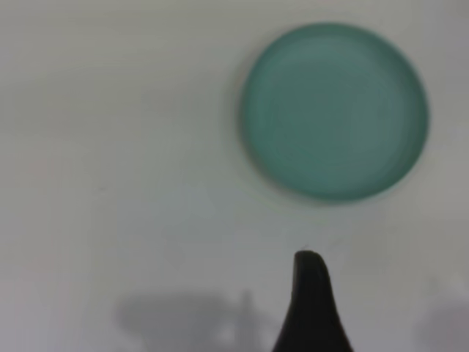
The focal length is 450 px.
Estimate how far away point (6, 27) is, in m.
0.499
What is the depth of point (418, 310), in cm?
44.7
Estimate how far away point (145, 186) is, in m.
0.462
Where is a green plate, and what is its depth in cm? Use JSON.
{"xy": [334, 108], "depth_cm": 49.3}
